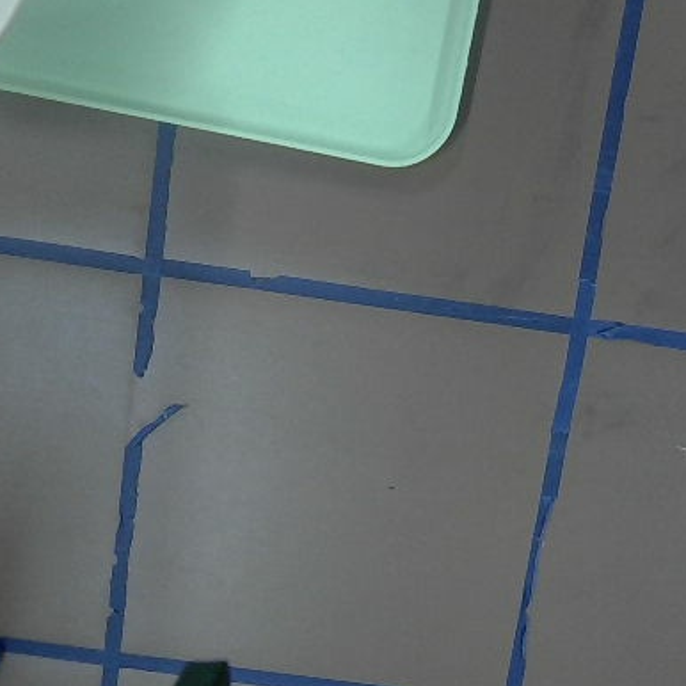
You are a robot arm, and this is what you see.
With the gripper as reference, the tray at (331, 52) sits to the left.
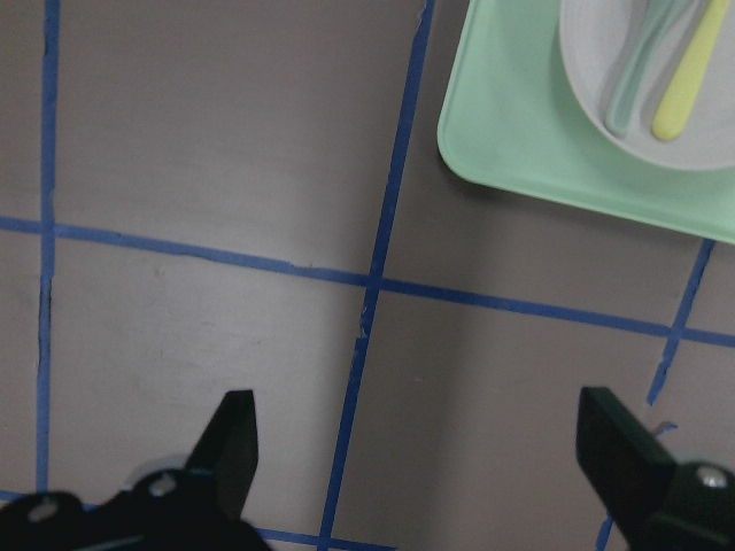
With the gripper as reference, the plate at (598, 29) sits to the right.
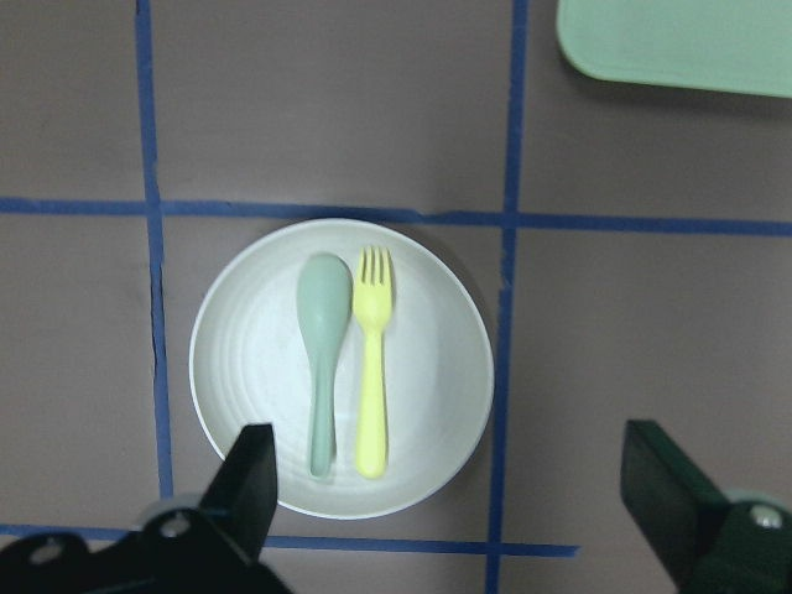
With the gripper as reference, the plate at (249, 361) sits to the left.
